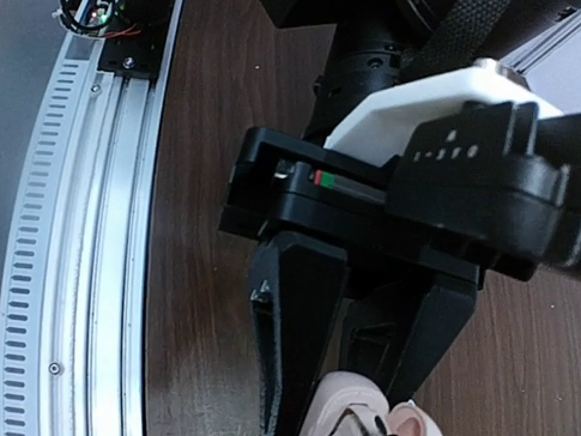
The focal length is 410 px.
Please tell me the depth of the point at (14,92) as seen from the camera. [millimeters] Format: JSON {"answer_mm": 343}
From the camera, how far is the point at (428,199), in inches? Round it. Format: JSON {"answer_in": 3}
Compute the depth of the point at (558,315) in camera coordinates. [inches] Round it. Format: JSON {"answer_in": 21}
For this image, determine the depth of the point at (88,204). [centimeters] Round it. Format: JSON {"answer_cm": 34}
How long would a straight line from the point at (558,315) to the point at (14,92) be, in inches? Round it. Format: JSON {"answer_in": 31}
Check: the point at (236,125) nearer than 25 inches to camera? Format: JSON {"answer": true}
